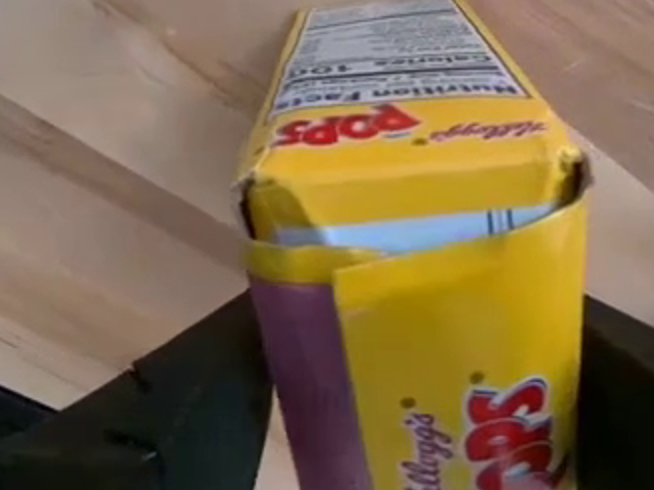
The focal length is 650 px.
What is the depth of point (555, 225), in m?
0.07
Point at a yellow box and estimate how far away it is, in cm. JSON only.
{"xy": [411, 187], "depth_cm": 6.8}
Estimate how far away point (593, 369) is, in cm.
8.5
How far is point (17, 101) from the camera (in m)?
0.18
